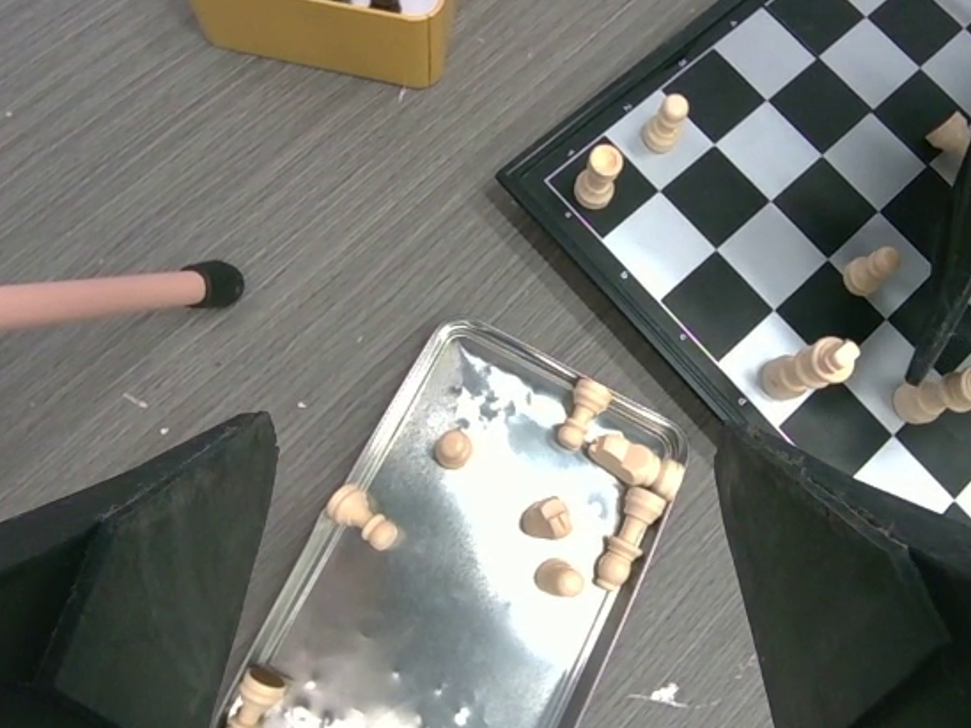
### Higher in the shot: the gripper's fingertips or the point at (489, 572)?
The gripper's fingertips.

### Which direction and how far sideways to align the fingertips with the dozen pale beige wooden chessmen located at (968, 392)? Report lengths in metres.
Right by 0.175 metres.

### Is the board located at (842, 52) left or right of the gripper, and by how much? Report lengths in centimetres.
Right by 16.3 centimetres.

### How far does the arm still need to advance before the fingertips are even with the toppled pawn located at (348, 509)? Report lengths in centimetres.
5.9 centimetres.

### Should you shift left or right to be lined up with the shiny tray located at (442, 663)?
Left.

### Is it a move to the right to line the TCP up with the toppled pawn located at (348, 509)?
No.

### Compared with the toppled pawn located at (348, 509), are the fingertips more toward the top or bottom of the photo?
Top.

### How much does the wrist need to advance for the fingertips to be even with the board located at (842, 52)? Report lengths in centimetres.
25.5 centimetres.

